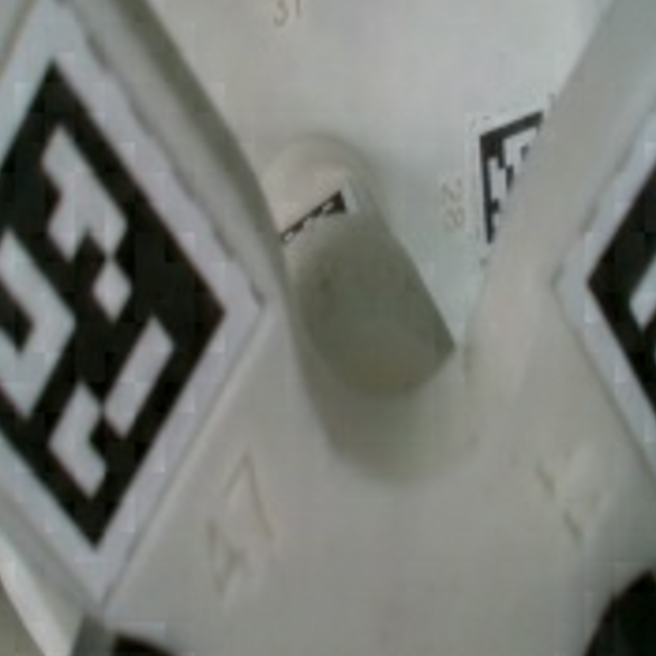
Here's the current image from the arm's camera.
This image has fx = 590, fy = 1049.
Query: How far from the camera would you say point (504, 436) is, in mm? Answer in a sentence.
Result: The distance from the camera to point (504, 436) is 59 mm.
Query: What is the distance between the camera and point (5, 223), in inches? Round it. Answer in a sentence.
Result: The depth of point (5, 223) is 2 in.
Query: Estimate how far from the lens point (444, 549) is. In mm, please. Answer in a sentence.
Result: The z-distance from the camera to point (444, 549) is 62 mm.
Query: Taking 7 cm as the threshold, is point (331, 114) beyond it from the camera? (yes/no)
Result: Yes
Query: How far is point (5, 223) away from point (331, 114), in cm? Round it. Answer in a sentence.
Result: The direct distance between point (5, 223) and point (331, 114) works out to 13 cm.
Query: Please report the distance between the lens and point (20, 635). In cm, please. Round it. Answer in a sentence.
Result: The distance between the lens and point (20, 635) is 17 cm.
